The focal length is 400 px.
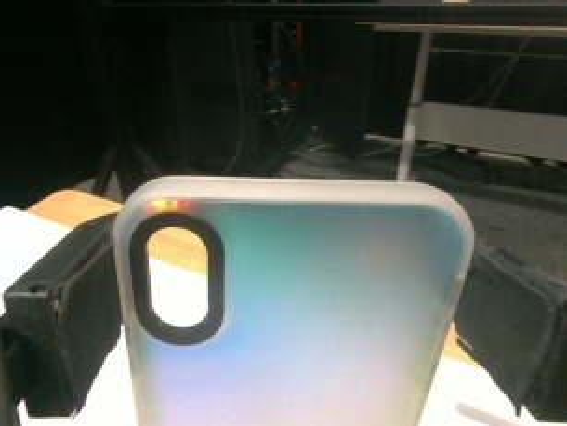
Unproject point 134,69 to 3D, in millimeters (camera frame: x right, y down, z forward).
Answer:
(-517, -497, 1355)

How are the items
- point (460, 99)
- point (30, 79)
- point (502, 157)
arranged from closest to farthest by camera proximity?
point (30, 79)
point (460, 99)
point (502, 157)

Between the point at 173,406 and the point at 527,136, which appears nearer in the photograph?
the point at 173,406

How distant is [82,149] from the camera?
1.442 metres

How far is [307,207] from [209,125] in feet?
4.967

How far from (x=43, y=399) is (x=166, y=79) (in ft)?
4.558

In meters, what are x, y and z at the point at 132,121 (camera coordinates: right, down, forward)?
(-0.572, -0.345, 1.480)

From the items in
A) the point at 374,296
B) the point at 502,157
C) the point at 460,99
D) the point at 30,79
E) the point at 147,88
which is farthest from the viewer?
the point at 502,157

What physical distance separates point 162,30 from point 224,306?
133.8cm

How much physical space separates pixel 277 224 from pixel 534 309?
0.046 m

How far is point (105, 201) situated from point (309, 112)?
162.3 centimetres

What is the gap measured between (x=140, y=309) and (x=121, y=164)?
5.154 ft

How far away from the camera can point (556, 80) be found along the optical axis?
1.594m

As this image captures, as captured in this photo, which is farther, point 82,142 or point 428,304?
point 82,142

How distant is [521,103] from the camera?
167.0 cm

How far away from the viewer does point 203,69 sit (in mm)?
1364

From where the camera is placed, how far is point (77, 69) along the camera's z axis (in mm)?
1325

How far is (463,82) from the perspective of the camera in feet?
5.470

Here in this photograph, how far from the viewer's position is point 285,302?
80mm

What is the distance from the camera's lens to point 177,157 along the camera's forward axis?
1.509 meters

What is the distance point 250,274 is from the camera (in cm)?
7.7

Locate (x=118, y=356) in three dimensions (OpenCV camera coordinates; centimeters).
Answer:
(-14.6, 12.7, 34.1)

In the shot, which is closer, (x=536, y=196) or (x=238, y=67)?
(x=238, y=67)
